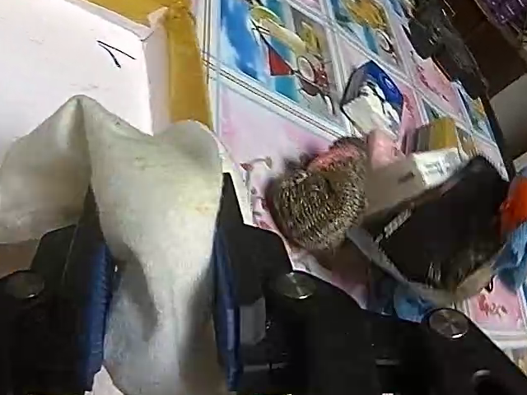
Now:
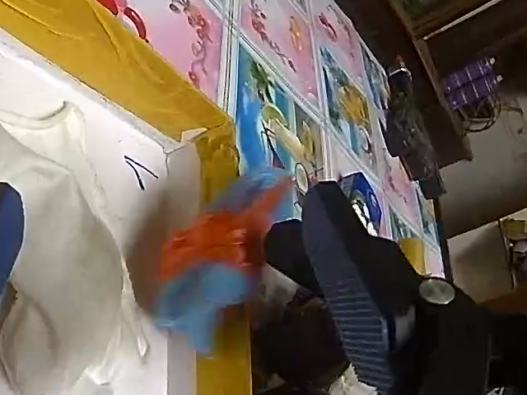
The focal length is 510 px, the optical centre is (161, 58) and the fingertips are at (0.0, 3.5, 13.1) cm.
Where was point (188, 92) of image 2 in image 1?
out of view
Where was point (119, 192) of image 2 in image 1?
[95, 69]
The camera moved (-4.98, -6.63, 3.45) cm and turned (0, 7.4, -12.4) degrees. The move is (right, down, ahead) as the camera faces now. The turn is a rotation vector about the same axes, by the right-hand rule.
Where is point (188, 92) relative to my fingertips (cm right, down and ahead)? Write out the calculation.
In image 1: out of view, so can't triangulate
Depth ≈ 23.3 cm
Right of the camera = (x - centre x) · depth / focal length = (188 - 161) · 23.3 / 510 = 1.2 cm
Down from the camera = (y - centre y) · depth / focal length = (92 - 58) · 23.3 / 510 = 1.6 cm
From the fingertips = (right, down, depth) - fingertips = (1.2, 1.6, 23.3) - (0.0, 3.5, 13.1) = (1.2, -1.9, 10.2) cm
Between the fingers? no
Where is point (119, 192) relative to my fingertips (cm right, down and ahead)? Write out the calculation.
In image 1: (95, 69)
Lens distortion: small
Corrected for the turn = (95, 69) rotated by (0, -7.4, 12.4) degrees = (26, 47)
Parallax in y = 47 - 192 = -145 px
Pixels from centre = 47 - 58 = -11 px
Depth = (focal length · move down - pixels from centre · move ahead) / parallax = (510 · (-6.63) - (-11) · 3.45) / (-145) = (-3381.3 - (-37.95)) / (-145) = -3343.35 / (-145) = 23.1 cm
Right of the camera ≈ -1.9 cm
Down from the camera ≈ 6.2 cm
From the fingertips = (right, down, depth) - fingertips = (-1.9, 6.2, 23.1) - (0.0, 3.5, 13.1) = (-1.9, 2.7, 10.0) cm
Between the fingers? no
